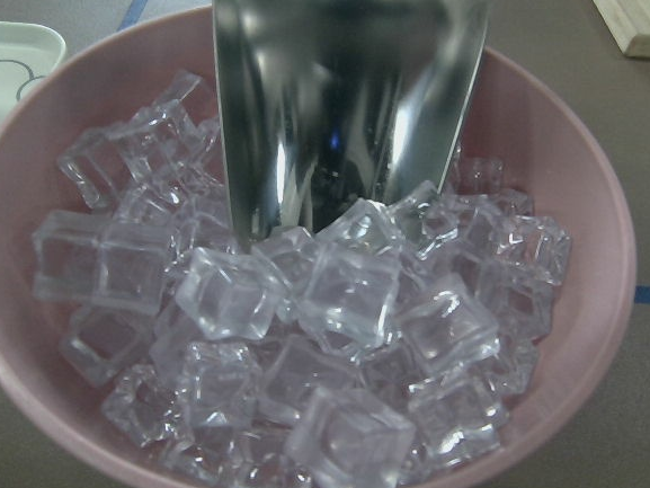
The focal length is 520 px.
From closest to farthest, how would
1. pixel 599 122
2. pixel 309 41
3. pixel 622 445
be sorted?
pixel 309 41
pixel 622 445
pixel 599 122

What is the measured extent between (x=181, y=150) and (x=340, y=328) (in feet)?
0.31

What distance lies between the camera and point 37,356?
14.8 centimetres

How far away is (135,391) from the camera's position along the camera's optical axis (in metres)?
0.16

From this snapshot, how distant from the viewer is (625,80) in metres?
0.36

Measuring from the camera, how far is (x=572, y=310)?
0.556ft

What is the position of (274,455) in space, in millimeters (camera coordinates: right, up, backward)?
(-14, -61, -150)

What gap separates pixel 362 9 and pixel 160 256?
11.2cm

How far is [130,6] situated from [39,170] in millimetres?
252

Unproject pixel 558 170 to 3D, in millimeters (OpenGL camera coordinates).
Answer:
(86, 27, -193)

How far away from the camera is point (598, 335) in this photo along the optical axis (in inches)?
5.75

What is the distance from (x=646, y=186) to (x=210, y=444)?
0.28 m

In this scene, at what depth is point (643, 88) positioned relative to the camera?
0.36m

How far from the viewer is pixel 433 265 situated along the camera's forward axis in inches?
7.08

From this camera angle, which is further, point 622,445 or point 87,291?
point 622,445

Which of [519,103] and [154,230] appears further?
[519,103]

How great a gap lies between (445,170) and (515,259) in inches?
1.62

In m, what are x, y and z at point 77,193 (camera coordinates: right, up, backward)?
(-0.091, 0.019, -0.194)

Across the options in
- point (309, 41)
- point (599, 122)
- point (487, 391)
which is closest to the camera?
point (487, 391)

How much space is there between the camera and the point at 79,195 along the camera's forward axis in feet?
0.64

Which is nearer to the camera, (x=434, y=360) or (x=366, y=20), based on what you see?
(x=434, y=360)

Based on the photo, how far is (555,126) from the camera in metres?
0.19
